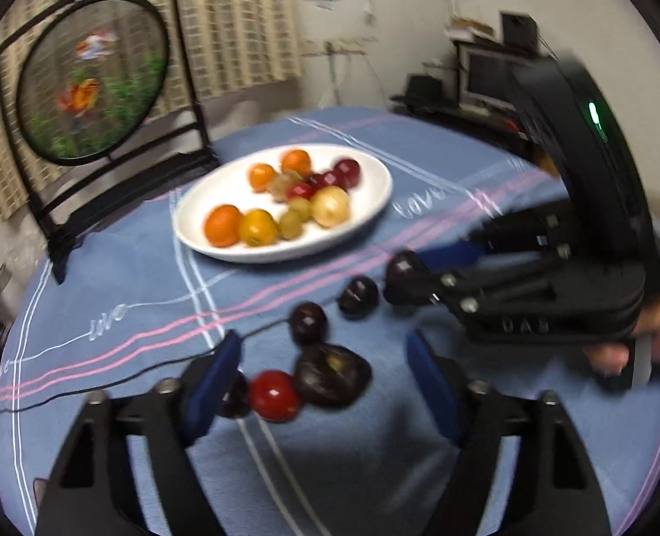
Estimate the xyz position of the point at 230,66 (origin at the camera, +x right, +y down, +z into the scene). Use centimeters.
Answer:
(-36.8, -75.1, 74.3)

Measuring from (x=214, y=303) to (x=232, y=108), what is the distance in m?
1.002

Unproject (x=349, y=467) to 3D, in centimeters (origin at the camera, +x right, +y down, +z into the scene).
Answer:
(1.1, 11.2, 12.0)

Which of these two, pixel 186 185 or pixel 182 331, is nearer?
pixel 182 331

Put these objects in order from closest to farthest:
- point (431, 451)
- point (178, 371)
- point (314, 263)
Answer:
point (431, 451) → point (178, 371) → point (314, 263)

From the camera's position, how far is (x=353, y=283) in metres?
0.188

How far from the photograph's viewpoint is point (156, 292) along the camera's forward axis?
0.229 meters

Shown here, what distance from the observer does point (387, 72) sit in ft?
3.611

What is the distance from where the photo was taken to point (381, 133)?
44.7cm

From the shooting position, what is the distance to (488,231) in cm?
15.0

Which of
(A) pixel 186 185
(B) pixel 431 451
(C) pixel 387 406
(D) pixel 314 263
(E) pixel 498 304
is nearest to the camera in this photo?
(E) pixel 498 304

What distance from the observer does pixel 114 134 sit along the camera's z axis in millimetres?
282

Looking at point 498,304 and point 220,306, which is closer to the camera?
point 498,304

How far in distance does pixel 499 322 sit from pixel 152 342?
0.236 metres

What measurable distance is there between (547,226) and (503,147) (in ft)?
3.311

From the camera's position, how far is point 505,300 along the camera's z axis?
90 millimetres

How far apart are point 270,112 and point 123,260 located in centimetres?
96.6

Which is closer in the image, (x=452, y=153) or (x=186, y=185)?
(x=452, y=153)

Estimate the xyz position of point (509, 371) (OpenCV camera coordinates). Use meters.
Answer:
(0.124, 0.072, 0.144)

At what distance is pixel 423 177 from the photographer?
1.072 ft

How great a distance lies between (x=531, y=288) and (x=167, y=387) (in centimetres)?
13.1

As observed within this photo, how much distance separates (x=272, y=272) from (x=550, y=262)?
0.207 meters

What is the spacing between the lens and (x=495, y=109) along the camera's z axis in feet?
3.459
